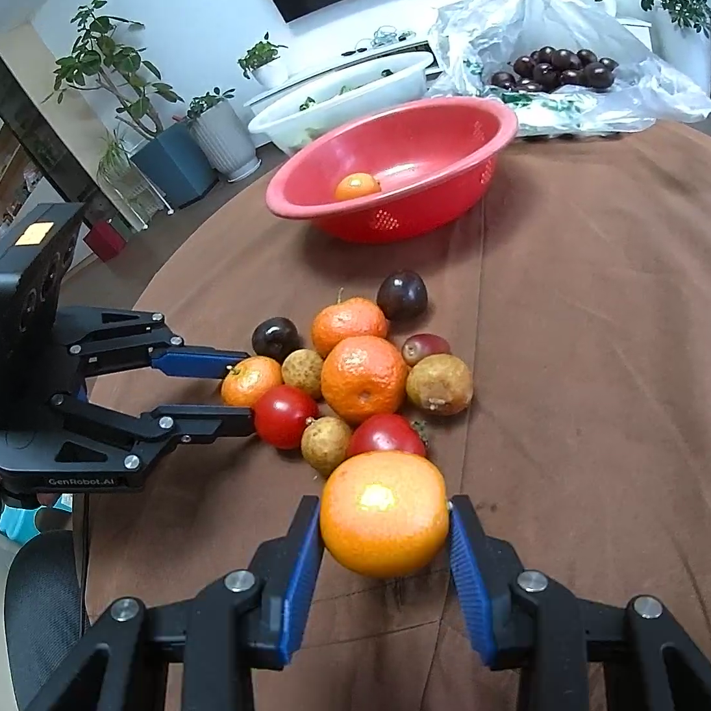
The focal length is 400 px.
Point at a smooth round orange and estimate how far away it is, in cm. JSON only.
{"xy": [382, 513], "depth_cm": 10.3}
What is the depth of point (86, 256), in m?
2.66
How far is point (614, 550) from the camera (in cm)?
12.2
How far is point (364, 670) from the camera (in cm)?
13.0
